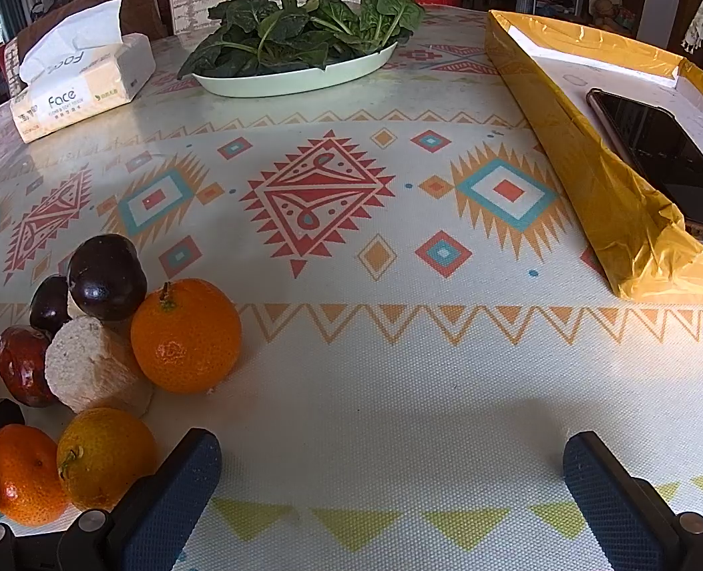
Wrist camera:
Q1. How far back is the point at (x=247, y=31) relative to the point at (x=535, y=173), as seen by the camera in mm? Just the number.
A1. 65

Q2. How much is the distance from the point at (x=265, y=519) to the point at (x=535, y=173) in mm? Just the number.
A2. 197

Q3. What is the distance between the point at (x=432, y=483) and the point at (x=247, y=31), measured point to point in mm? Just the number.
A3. 309

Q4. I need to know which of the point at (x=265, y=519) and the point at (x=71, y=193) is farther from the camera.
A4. point at (x=71, y=193)

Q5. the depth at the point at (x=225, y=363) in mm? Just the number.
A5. 118

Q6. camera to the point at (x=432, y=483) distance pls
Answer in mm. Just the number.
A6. 103

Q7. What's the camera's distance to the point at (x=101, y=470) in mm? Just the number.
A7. 84

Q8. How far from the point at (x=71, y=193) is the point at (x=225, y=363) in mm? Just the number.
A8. 205

